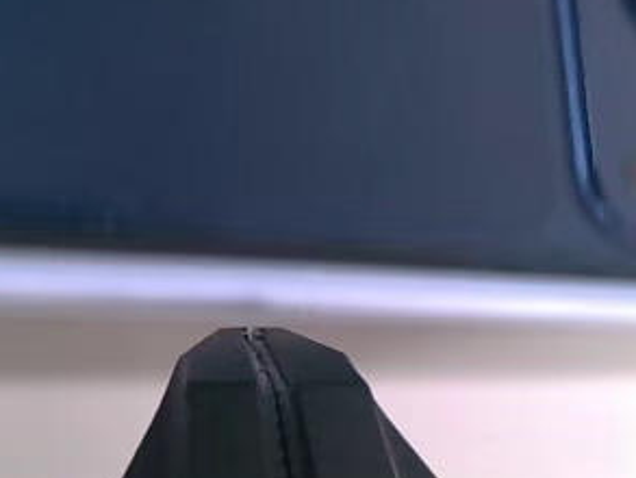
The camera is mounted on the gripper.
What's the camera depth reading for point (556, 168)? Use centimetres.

About 13.8 cm.

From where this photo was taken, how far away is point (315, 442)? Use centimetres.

About 6.9 cm.

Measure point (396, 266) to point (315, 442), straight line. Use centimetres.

About 5.6 cm.

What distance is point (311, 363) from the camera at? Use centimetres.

About 8.1 cm.

